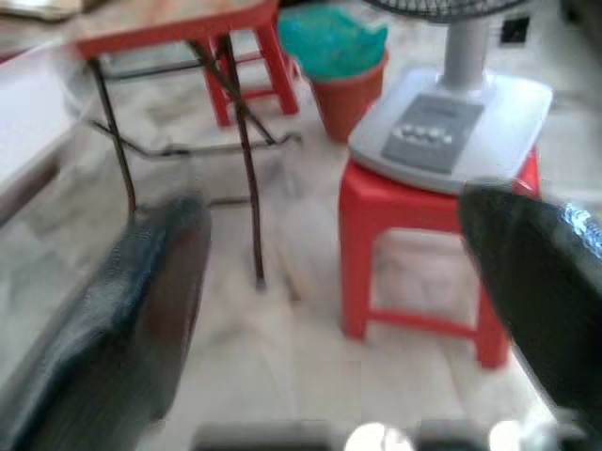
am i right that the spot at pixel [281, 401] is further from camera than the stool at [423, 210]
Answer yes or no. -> yes
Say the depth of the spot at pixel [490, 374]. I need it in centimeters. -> 78.0 cm
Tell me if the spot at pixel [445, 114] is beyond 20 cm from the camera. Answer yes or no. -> yes
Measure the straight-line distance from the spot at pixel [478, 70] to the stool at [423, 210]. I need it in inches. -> 8.8 in
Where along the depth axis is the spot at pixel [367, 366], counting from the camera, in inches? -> 33.0 in
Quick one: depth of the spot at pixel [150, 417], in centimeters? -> 7.0 cm
